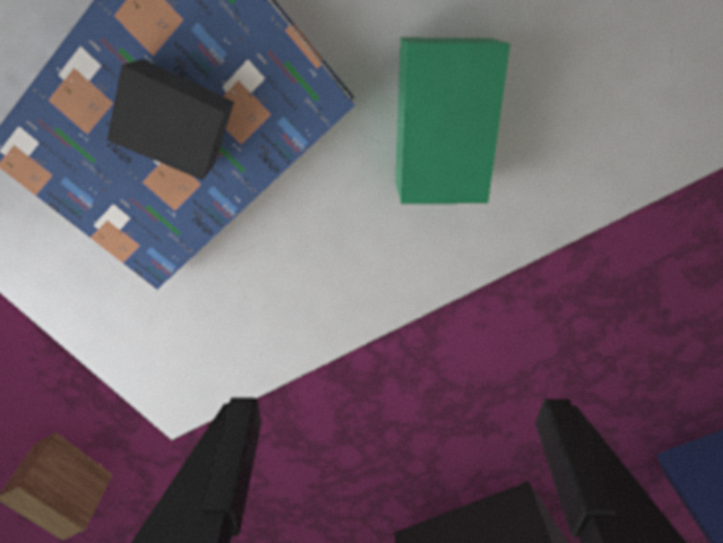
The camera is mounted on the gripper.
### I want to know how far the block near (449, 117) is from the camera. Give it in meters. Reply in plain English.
Seen from the camera, the block near (449, 117) lies at a depth of 0.32 metres.

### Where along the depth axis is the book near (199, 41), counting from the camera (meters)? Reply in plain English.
From the lens, the book near (199, 41) is about 0.31 metres away.

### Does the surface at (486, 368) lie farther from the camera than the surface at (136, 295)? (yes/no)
Yes.

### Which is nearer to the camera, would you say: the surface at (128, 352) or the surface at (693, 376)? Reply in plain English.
Between the surface at (128, 352) and the surface at (693, 376), the lens is nearest to the surface at (128, 352).

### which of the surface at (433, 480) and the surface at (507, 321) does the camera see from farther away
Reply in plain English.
In this photo, of the surface at (433, 480) and the surface at (507, 321), the more distant one is the surface at (433, 480).

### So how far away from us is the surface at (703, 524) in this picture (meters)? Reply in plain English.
The camera sees the surface at (703, 524) at a depth of 1.50 metres.

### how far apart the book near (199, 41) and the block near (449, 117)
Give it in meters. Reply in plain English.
Taking depth into account, the book near (199, 41) and the block near (449, 117) are 0.16 metres apart.

